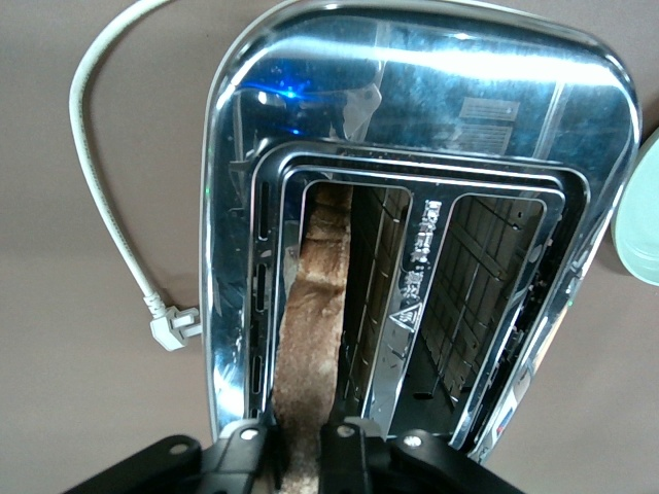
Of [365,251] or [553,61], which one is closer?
[553,61]

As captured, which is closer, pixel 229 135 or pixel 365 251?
pixel 229 135

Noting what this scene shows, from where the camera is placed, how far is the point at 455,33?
111 millimetres

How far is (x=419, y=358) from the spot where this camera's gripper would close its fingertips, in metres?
0.075

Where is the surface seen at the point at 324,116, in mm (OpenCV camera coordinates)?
(-2, -39, 117)

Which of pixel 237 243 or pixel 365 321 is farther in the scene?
pixel 365 321

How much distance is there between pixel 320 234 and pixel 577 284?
0.357 ft

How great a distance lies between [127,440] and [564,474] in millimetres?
595

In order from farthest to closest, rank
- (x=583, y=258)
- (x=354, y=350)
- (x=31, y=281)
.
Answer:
(x=31, y=281), (x=354, y=350), (x=583, y=258)

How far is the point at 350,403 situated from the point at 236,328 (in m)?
0.075

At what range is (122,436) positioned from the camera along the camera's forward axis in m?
0.427

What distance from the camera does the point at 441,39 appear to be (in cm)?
11.1

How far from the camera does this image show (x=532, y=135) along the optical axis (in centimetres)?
12.7

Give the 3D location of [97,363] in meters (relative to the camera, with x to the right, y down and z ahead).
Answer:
(-0.224, 0.107, 0.376)

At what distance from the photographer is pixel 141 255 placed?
0.329 m

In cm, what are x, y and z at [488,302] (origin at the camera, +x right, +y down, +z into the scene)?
(6.8, 2.2, 17.4)

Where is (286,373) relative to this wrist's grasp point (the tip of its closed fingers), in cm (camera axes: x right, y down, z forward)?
(-0.4, -2.4, -4.0)

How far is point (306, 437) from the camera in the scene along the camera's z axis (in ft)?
0.407

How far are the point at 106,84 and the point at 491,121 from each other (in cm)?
25.7

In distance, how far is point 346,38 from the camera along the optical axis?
10.8 cm

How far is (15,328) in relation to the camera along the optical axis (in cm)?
34.7

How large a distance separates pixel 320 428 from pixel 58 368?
0.362 meters

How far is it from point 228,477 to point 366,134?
0.098 meters

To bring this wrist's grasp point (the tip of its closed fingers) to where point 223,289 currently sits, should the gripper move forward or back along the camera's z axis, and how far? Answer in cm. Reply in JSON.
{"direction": "back", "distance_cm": 2.1}

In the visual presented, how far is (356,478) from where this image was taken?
0.090 m

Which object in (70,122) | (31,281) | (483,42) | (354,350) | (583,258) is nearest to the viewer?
(483,42)

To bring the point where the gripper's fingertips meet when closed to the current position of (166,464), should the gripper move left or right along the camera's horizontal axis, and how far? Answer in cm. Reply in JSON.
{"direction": "left", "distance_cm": 3.3}
